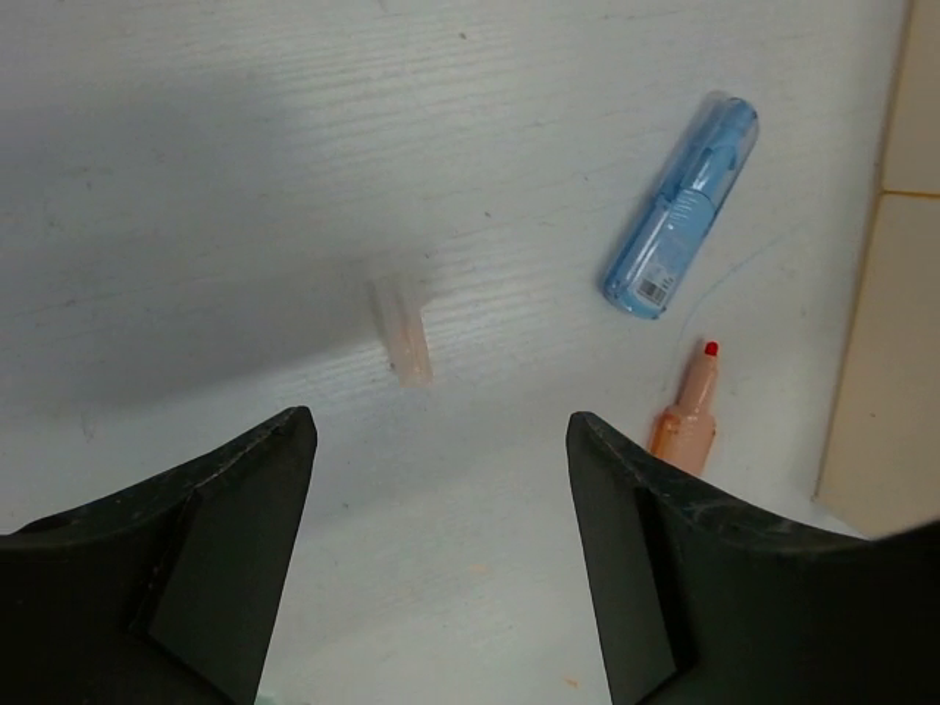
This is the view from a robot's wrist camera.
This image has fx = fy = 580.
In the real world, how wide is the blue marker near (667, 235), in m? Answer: 0.024 m
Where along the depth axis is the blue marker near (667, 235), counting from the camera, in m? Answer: 0.210 m
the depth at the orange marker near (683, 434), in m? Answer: 0.248 m
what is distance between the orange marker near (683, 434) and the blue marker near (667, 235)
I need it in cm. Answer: 8.9 cm
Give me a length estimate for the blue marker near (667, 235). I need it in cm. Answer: 8.5 cm
